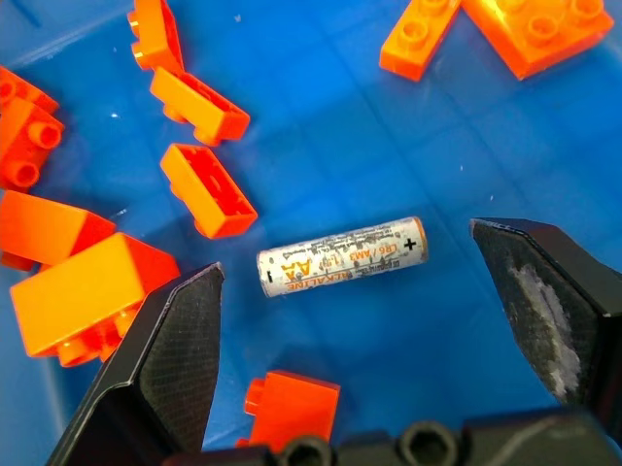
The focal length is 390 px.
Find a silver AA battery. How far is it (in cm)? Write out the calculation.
Pixel: (342, 256)
Edges: (260, 276), (425, 238)
Apparent size = √((425 − 260)² + (276 − 238)²) = 169 px
Physical size ≈ 4.7 cm
Distance = focal length × physical size ÷ apparent size = 390 × 4.7 ÷ 169 = 10.8 cm
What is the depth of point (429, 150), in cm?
12.7
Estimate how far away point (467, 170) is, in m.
0.12
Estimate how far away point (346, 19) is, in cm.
14.4
